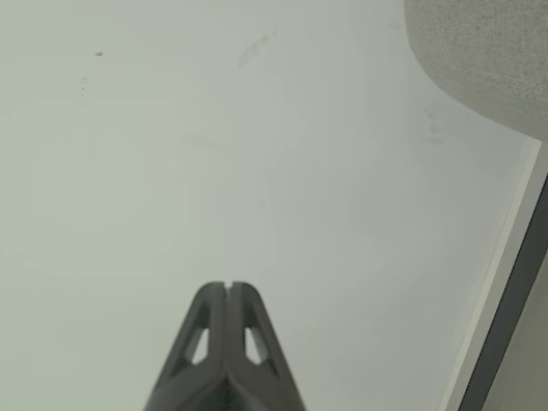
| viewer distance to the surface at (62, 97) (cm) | 56.1 |
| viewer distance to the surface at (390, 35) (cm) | 59.1 |
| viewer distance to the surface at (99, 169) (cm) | 59.3 |
